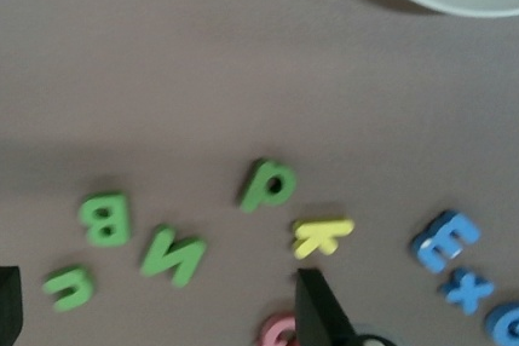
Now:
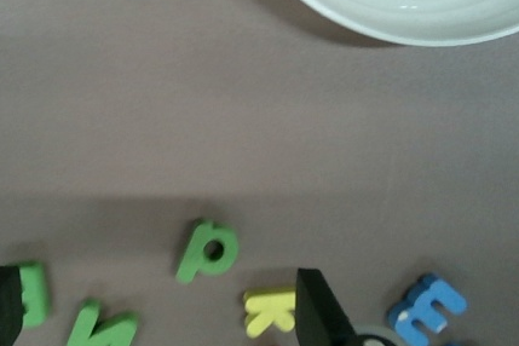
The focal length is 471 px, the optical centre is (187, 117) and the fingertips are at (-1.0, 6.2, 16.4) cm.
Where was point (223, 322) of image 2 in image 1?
[277, 245]
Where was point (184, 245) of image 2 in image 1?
[249, 181]
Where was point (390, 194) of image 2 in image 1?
[423, 142]
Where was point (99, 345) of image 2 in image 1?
[172, 262]
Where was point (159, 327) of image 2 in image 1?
[223, 248]
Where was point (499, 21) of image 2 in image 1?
out of view
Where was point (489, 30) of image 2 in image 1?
out of view
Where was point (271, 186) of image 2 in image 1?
[324, 132]
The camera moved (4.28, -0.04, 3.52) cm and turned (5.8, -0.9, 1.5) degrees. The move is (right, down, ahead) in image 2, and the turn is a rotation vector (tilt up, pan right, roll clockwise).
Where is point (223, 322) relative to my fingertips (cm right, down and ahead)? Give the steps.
Same point in image 1: (277, 245)
Lens distortion: small
Corrected for the turn = (277, 245) rotated by (-5.8, 0.9, -1.5) degrees = (292, 296)
Parallax in x = 292 − 223 = 69 px
Pixels from centre = 292 − 187 = 105 px
Depth = (focal length × move right − pixels from centre × move ahead) ÷ parallax = (471 × 4.28 − 105 × 3.52) ÷ 69 = (2015.88 − 369.6) ÷ 69 = 1646.28 ÷ 69 = 23.9 cm
Right of the camera = (x − centre x) × depth ÷ focal length = (223 − 187) × 23.9 ÷ 471 = 1.8 cm
Down from the camera = (y − centre y) × depth ÷ focal length = (322 − 117) × 23.9 ÷ 471 = 10.4 cm
Offset = (right, down, depth) − fingertips = (1.8, 10.4, 23.9) − (-1.0, 6.2, 16.4) = (2.8, 4.2, 7.5) cm
If I closed now, would that point be between the fingertips? no
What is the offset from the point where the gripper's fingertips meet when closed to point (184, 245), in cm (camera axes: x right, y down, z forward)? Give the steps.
Same point in image 1: (249, 181)
Lens distortion: small
Corrected for the turn = (249, 181) rotated by (-5.8, 0.9, -1.5) degrees = (260, 229)
Parallax in x = 260 − 184 = 76 px
Pixels from centre = 260 − 187 = 73 px
Depth = (focal length × move right − pixels from centre × move ahead) ÷ parallax = (471 × 4.28 − 73 × 3.52) ÷ 76 = (2015.88 − 256.96) ÷ 76 = 1758.92 ÷ 76 = 23.1 cm
Right of the camera = (x − centre x) × depth ÷ focal length = (184 − 187) × 23.1 ÷ 471 = -0.1 cm
Down from the camera = (y − centre y) × depth ÷ focal length = (245 − 117) × 23.1 ÷ 471 = 6.3 cm
Offset = (right, down, depth) − fingertips = (-0.1, 6.3, 23.1) − (-1.0, 6.2, 16.4) = (0.9, 0.1, 6.7) cm
If I closed now, would that point be between the fingertips? no
